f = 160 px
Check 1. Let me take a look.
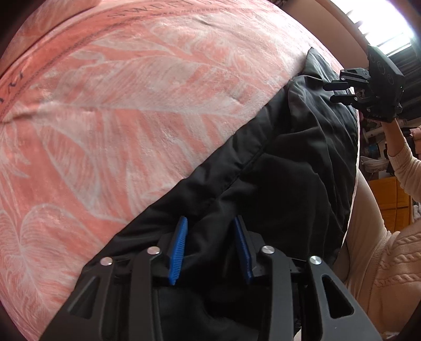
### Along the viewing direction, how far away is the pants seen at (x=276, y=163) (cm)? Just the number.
12.3

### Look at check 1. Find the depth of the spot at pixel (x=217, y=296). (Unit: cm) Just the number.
10.0

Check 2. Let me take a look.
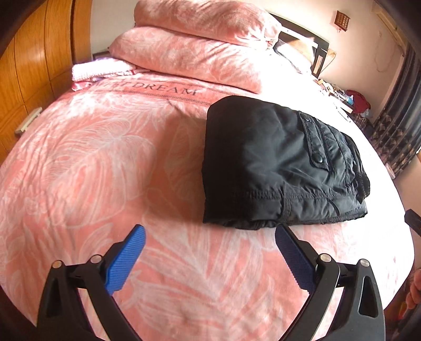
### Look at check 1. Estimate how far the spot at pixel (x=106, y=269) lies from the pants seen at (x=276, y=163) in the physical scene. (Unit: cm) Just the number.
13.4

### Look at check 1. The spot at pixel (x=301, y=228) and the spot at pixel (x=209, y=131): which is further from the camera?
spot at pixel (x=209, y=131)

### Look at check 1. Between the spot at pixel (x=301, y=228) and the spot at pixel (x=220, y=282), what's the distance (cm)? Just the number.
7.4

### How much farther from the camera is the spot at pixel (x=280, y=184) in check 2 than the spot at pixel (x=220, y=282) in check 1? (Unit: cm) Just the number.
5.6

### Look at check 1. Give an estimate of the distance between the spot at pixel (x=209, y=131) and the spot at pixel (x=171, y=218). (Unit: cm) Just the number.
8.6

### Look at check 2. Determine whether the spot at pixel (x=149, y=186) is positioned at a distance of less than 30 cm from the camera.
Yes

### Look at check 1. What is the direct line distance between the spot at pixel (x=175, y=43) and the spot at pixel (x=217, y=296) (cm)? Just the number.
27.7

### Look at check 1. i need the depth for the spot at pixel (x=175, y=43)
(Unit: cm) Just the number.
15.1

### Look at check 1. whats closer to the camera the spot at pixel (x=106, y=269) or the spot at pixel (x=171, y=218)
spot at pixel (x=106, y=269)

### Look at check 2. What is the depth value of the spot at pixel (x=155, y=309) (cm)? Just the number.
12.5

